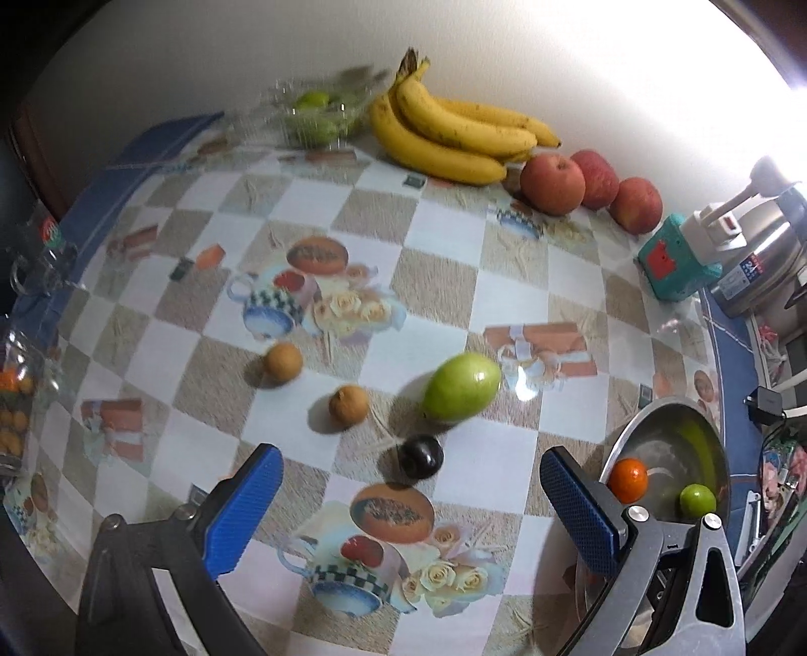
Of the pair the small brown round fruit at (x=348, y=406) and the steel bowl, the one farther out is the steel bowl.
